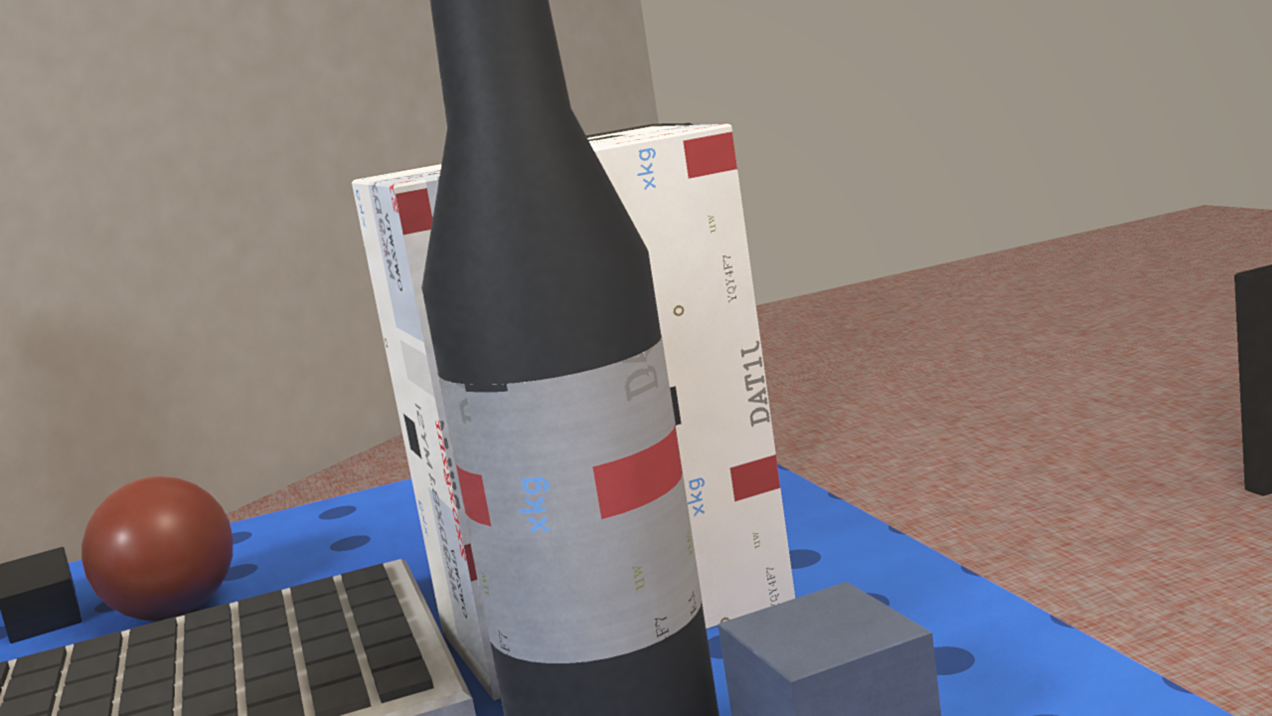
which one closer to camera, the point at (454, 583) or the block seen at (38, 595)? point at (454, 583)
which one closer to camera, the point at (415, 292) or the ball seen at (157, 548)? point at (415, 292)
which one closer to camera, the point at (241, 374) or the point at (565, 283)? point at (565, 283)
